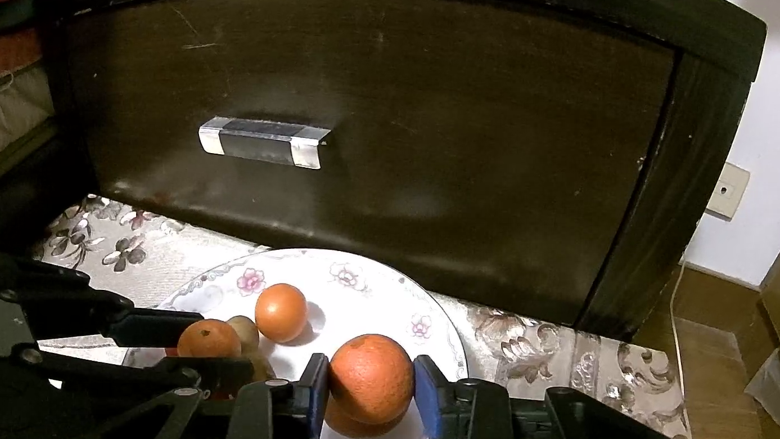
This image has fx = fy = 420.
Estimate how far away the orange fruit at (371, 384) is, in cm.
13.5
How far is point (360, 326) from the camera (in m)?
0.243
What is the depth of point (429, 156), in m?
0.226
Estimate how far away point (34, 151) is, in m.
0.314
